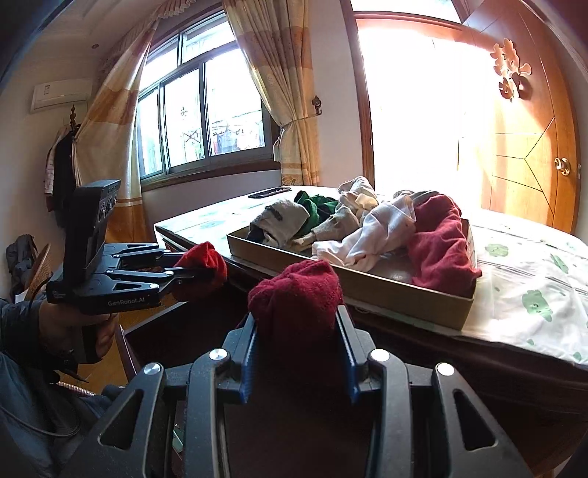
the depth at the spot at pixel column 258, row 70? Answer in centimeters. around 97.4 centimeters
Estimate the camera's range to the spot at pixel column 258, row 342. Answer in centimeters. around 9.8 centimeters
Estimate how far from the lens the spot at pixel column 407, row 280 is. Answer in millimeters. around 201 millimeters
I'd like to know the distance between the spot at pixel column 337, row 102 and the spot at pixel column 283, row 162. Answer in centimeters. around 48.3 centimeters
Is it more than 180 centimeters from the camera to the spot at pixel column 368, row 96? no
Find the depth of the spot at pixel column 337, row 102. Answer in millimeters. around 1064 millimeters
